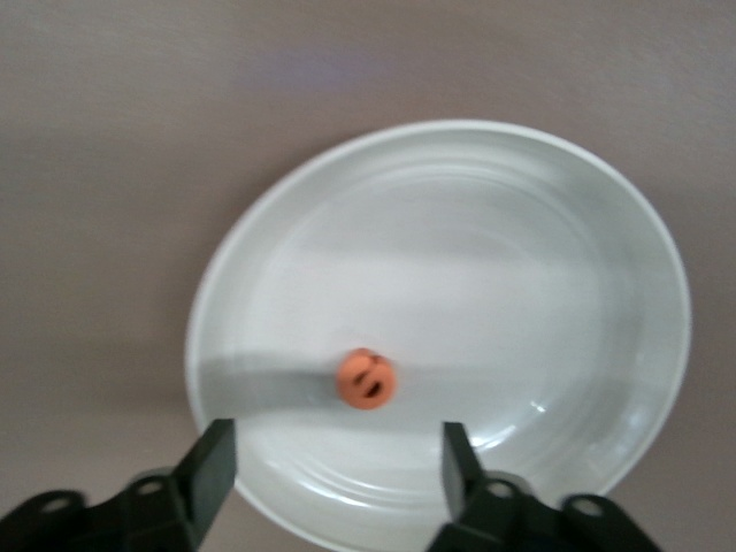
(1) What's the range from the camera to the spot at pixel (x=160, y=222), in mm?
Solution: Approximately 173 mm
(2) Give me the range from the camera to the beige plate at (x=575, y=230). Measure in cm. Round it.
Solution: Approximately 17 cm
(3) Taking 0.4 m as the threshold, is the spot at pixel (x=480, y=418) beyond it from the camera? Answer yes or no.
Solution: No
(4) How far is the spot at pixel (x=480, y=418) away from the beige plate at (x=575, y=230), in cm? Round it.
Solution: Approximately 10 cm
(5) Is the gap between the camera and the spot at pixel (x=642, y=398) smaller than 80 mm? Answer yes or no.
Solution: No
